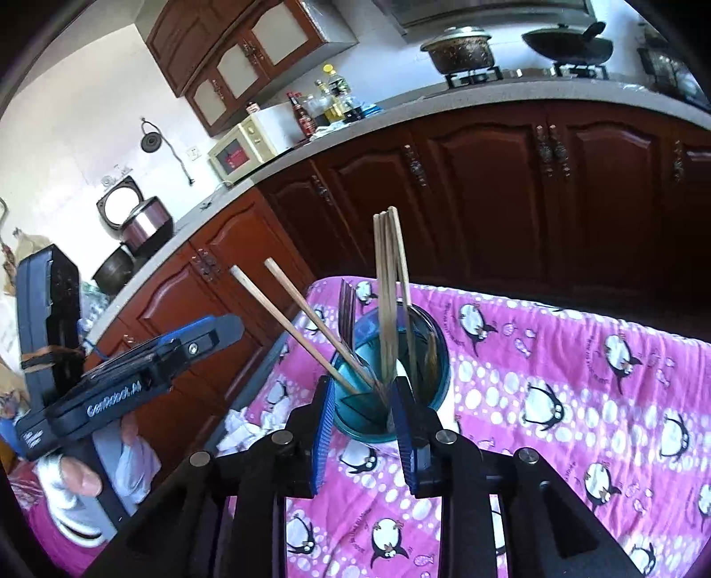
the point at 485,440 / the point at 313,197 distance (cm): 106
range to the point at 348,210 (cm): 102
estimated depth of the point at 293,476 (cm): 6
